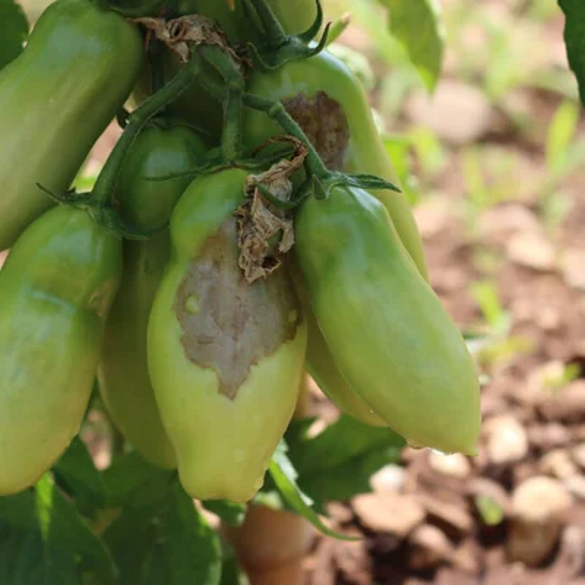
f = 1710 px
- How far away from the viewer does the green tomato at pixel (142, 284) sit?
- Close to 39.9 centimeters.
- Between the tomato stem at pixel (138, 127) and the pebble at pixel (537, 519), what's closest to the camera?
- The tomato stem is closer.
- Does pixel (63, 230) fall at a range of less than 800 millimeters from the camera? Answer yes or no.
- yes
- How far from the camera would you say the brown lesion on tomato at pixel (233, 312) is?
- About 36.6 centimeters.
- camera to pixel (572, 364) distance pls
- It's about 76.3 centimeters away.
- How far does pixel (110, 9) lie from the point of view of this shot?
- Estimated at 40.7 centimeters.
